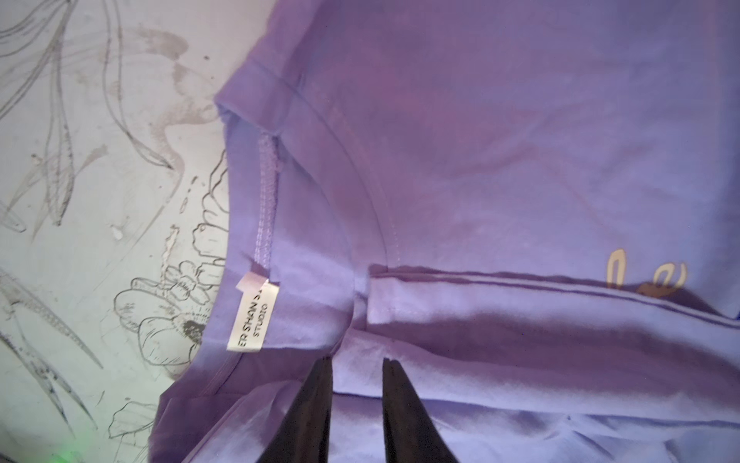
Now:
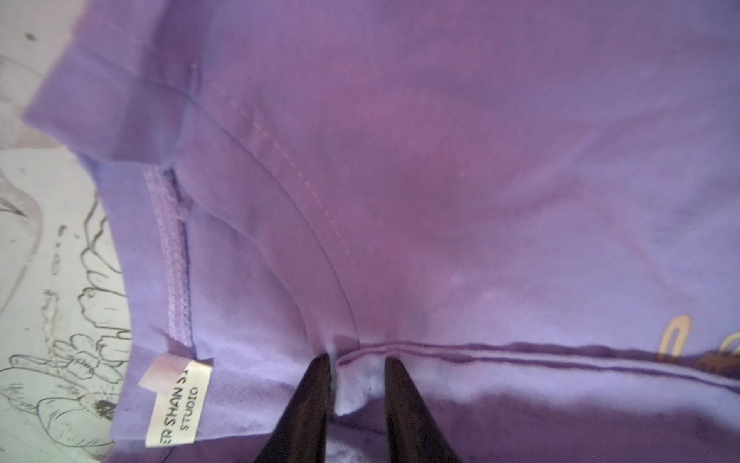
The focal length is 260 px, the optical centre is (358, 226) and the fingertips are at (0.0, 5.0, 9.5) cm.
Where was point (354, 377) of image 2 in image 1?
[381, 290]
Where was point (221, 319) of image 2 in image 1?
[291, 247]
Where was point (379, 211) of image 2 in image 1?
[405, 169]
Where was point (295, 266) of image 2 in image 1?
[348, 206]
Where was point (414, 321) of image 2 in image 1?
[428, 251]
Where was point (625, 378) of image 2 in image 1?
[582, 298]
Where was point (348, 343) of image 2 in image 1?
[380, 269]
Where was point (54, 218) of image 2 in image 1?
[191, 171]
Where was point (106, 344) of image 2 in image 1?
[203, 270]
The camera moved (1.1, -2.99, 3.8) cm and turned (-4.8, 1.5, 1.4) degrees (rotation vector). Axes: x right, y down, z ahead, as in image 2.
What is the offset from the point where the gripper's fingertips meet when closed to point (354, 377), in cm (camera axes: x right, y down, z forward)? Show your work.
Same point in image 1: (381, 290)
Lens distortion: small
Corrected for the turn = (381, 290) rotated by (4.8, -1.5, -1.4) degrees = (375, 267)
Disparity in y = 267 - 377 = -110 px
Pixels from centre = 267 - 226 = 41 px
Depth = (focal length * move down - pixels from centre * move ahead) / disparity = (260 * (-2.99) - 41 * 3.8) / (-110) = (-777.4 - 155.8) / (-110) = -933.2 / (-110) = 8.5 cm
Right of the camera ≈ -0.1 cm
Down from the camera ≈ 4.6 cm
Offset = (right, down, depth) - fingertips = (-0.1, 4.6, 8.5) - (0.0, 5.0, 9.5) = (-0.1, -0.4, -1.0) cm
Between the fingers? yes
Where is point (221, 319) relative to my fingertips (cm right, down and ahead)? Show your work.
Same point in image 1: (291, 247)
Lens distortion: small
Corrected for the turn = (291, 247) rotated by (4.8, -1.5, -1.4) degrees = (284, 227)
Disparity in y = 227 - 319 = -92 px
Pixels from centre = 227 - 226 = 1 px
Depth = (focal length * move down - pixels from centre * move ahead) / disparity = (260 * (-2.99) - 1 * 3.8) / (-92) = (-777.4 - 3.8) / (-92) = -781.2 / (-92) = 8.5 cm
Right of the camera ≈ -4.5 cm
Down from the camera ≈ 2.8 cm
Offset = (right, down, depth) - fingertips = (-4.5, 2.8, 8.5) - (0.0, 5.0, 9.5) = (-4.5, -2.2, -1.0) cm
Between the fingers? no
